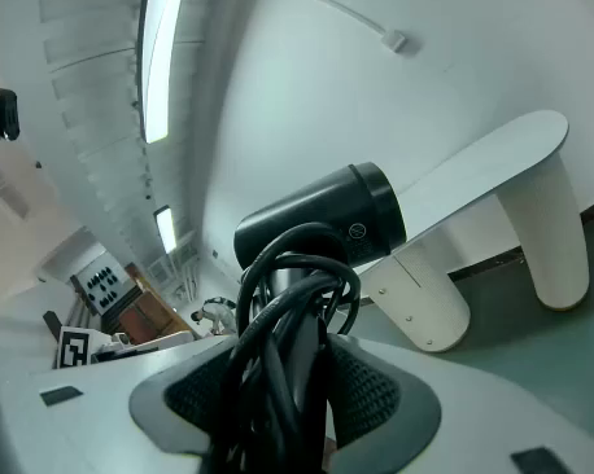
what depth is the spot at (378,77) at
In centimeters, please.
I'd estimate 79.8 cm.
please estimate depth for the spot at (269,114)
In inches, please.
I'd say 49.6 in.
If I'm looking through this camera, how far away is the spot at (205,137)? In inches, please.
69.0 in, roughly.
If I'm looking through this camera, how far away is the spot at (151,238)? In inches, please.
I'd estimate 101.9 in.
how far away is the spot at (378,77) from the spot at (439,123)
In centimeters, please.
Around 38.0 cm.
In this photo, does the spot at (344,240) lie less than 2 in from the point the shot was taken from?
No
